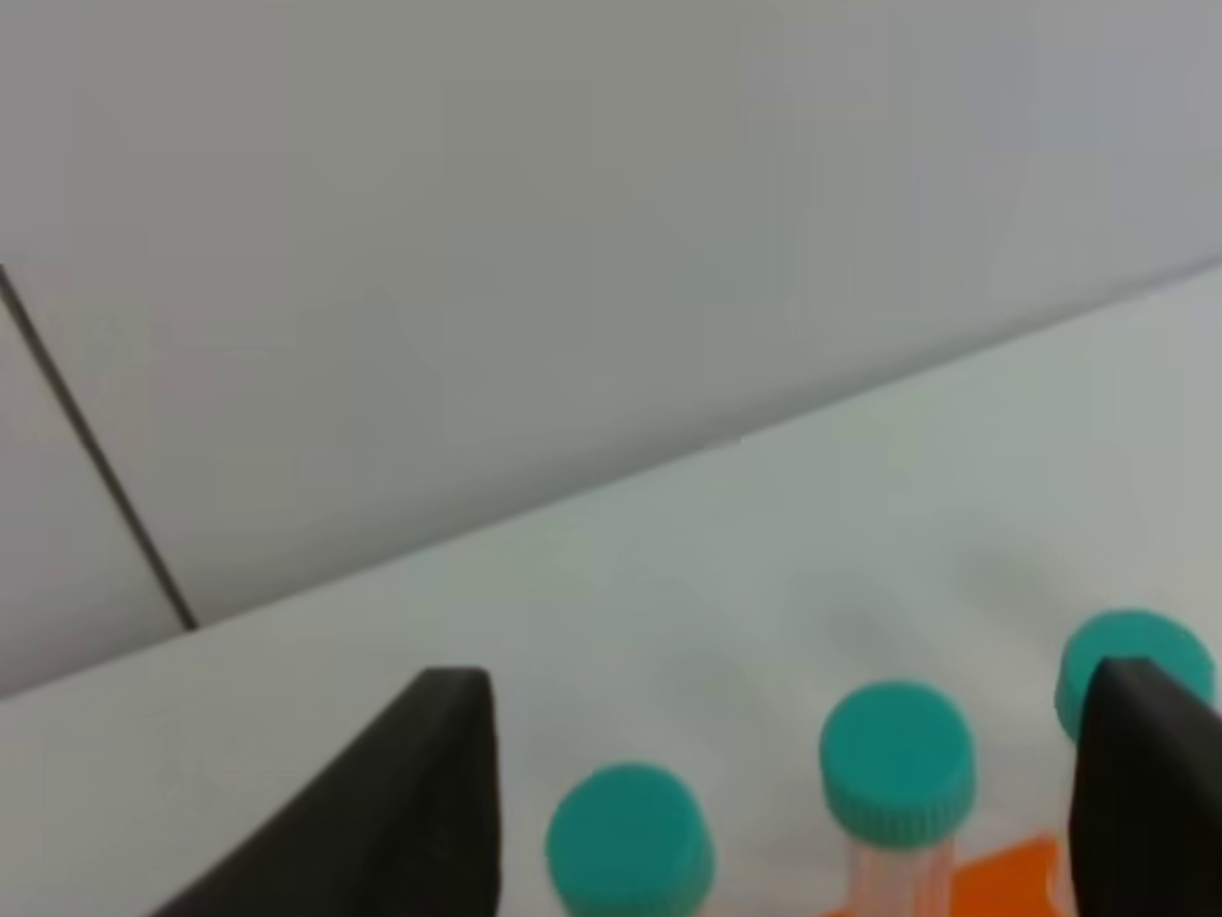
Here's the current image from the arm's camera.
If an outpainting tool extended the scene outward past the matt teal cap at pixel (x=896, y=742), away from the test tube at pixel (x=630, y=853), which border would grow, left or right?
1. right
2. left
1. right
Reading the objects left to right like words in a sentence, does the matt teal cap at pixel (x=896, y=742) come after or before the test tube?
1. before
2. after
2. after
